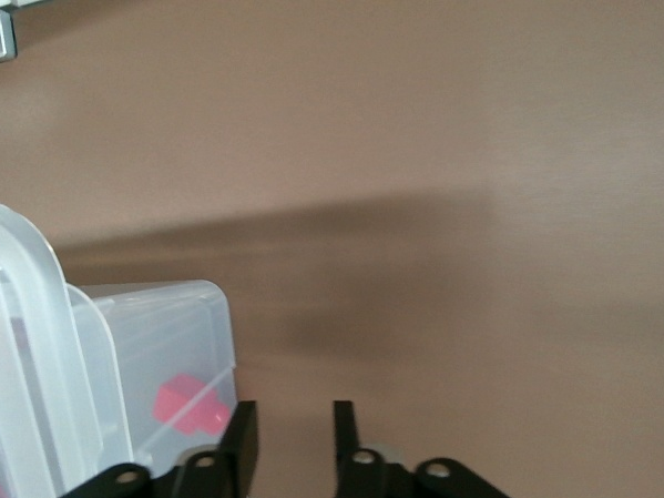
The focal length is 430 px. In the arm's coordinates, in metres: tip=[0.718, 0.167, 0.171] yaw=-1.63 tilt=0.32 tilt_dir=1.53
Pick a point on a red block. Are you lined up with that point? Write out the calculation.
Red block: at (210, 416)
Spot straight below the gripper: (375, 321)
Offset right in the image ≈ -0.120 m
Offset up in the image ≈ -0.072 m
Image right, in the arm's axes = (cos(yaw), sin(yaw)) = (cos(-1.63), sin(-1.63)) = (-0.059, -0.998)
Image up, in the arm's axes = (-sin(yaw), cos(yaw)) = (0.998, -0.059)
Move = offset right × image right + offset up × image up = -0.120 × (-0.059, -0.998) + (-0.072) × (0.998, -0.059) = (-0.065, 0.124) m
Target = tip + move = (0.718, 0.167) + (-0.065, 0.124) = (0.653, 0.291) m
Length of the move = √((-0.065)² + 0.124²) = 0.140 m
Lined up (within 0.02 m)? 0.140 ≥ 0.02, so no
